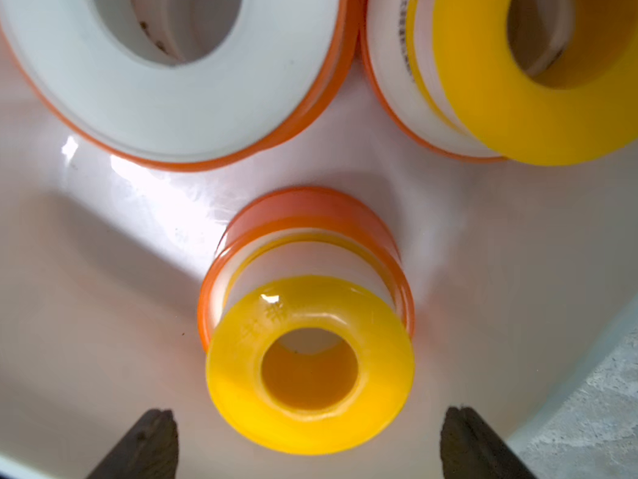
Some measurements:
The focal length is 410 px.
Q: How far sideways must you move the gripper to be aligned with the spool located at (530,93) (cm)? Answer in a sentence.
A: Relative to the jaws, the side-to-side position of the spool located at (530,93) is 4.9 centimetres right.
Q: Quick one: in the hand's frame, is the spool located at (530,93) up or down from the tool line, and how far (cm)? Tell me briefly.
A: It's 6.7 centimetres up in the gripper's frame.
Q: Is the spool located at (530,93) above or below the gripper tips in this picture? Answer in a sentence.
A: In the picture, the spool located at (530,93) is above the gripper tips.
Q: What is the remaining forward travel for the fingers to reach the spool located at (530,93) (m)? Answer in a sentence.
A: The forward distance from the fingertips along the gripper's axis to the spool located at (530,93) is 0.027 metres.
